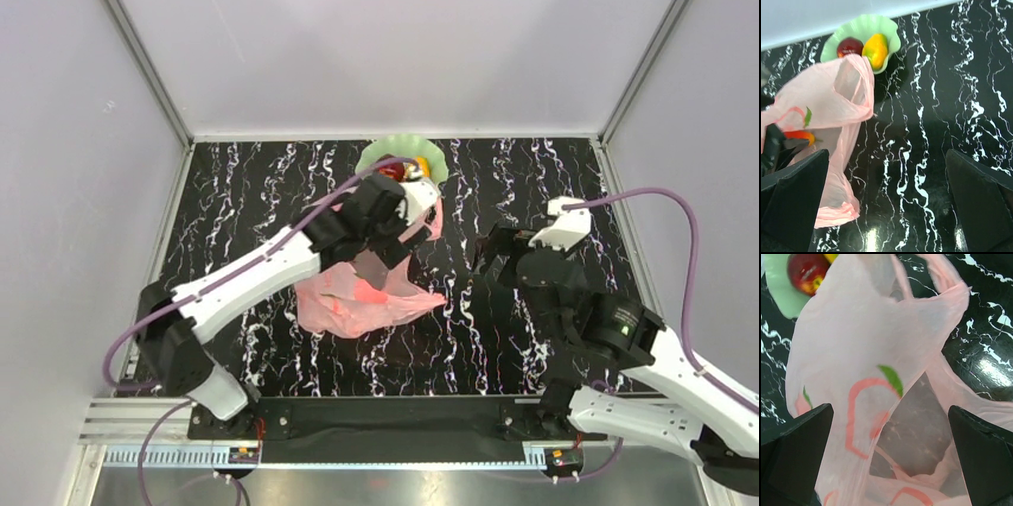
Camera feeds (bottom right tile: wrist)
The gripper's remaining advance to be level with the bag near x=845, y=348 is 7.4 cm.
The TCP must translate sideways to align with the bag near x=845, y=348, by 4.6 cm to the left.
